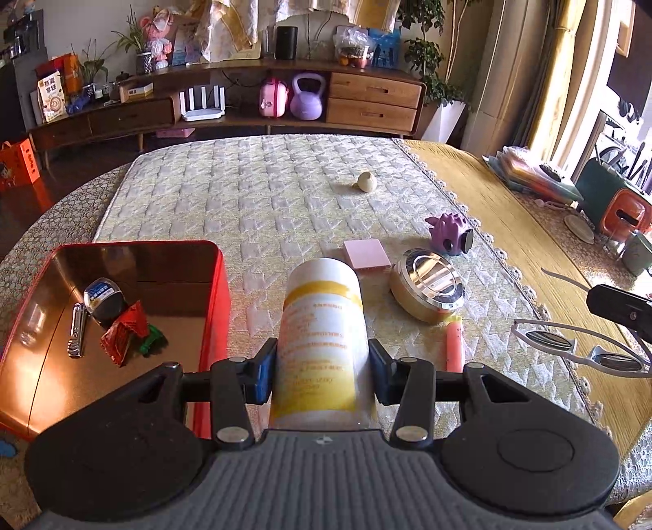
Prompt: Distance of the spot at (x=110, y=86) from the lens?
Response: Estimated at 1274 mm.

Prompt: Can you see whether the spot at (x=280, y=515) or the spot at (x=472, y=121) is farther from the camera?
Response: The more distant is the spot at (x=472, y=121).

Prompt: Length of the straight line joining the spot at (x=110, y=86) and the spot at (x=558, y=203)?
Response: Estimated: 2213 mm.

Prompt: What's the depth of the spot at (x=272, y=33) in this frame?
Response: 1346 mm or so.

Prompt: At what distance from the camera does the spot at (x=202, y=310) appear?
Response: 258 mm, roughly.

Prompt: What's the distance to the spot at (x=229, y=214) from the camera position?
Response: About 368 mm.

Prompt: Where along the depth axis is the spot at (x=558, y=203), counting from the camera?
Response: 521 mm.

